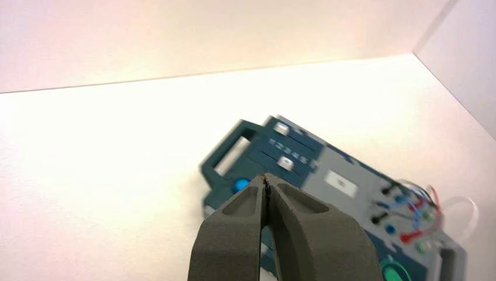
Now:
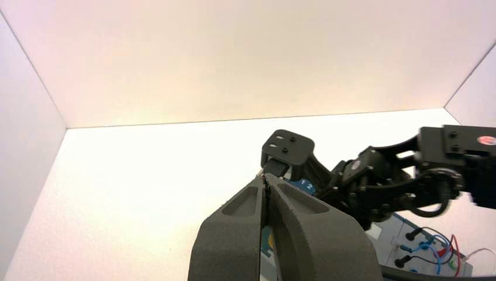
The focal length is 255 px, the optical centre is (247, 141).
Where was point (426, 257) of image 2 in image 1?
[402, 212]
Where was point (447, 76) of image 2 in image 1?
[420, 19]
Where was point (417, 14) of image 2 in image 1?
out of view
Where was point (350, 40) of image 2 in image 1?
out of view
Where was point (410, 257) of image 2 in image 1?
[387, 213]
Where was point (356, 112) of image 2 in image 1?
[326, 62]
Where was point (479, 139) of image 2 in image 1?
moved
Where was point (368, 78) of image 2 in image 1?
[339, 21]
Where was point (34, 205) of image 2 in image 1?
out of view
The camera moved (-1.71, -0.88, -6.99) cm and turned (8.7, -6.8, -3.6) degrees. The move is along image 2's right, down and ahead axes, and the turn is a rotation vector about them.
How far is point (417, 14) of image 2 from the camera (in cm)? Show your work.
Match in image 1: out of view, so can't triangulate
Estimated depth ≈ 57.1 cm
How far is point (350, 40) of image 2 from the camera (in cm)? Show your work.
Match in image 1: out of view, so can't triangulate
Estimated depth ≈ 59.0 cm
